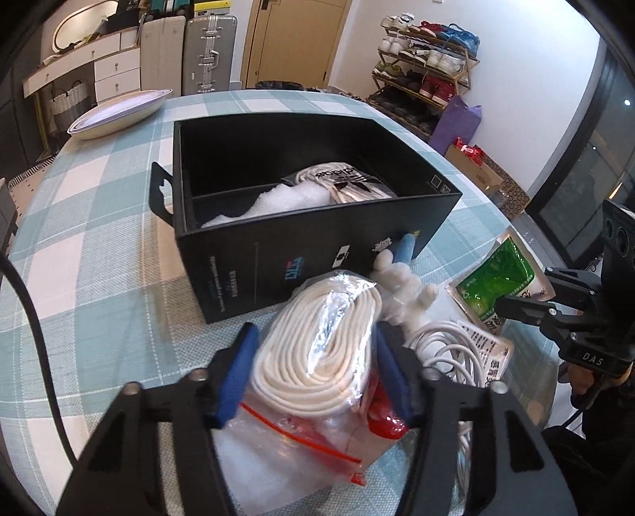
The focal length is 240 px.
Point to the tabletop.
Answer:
[99,254]

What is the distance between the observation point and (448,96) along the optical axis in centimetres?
100.9

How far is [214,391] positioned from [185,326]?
2.91 inches

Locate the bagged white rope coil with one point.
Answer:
[317, 349]

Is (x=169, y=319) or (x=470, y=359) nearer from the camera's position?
(x=470, y=359)

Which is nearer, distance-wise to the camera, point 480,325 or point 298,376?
point 298,376

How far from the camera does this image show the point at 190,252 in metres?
0.081

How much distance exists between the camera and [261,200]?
142 mm

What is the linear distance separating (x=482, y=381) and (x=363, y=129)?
224 mm

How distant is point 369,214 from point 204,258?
77 mm

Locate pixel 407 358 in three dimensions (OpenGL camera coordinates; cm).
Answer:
(3.4, -3.5, -8.2)

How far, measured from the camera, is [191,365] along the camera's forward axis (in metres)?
0.112

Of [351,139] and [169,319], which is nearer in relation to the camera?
[169,319]

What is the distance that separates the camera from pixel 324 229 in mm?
108

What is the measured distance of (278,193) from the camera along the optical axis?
0.146 metres

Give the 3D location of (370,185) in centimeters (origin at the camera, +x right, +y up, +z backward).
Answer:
(4.4, 6.3, -18.6)

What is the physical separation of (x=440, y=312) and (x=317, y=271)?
0.110 m

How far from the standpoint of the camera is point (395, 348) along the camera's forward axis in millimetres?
88

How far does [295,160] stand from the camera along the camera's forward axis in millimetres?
203

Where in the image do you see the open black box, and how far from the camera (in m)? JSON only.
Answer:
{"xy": [317, 254], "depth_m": 0.122}
